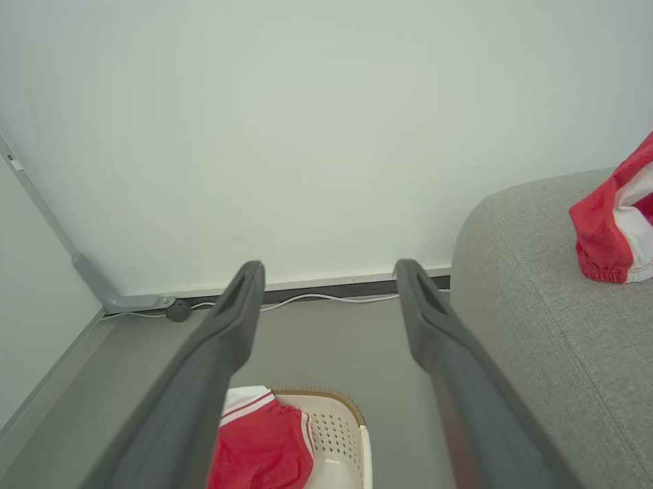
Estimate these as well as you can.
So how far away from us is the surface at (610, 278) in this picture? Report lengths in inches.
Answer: 10.5 in
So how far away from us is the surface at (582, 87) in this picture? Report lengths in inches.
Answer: 19.9 in
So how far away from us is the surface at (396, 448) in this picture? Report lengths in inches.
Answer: 19.3 in
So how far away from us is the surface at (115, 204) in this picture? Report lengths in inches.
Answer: 27.3 in
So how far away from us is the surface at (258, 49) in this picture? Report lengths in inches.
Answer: 20.5 in
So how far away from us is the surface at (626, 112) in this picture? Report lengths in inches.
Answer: 20.2 in
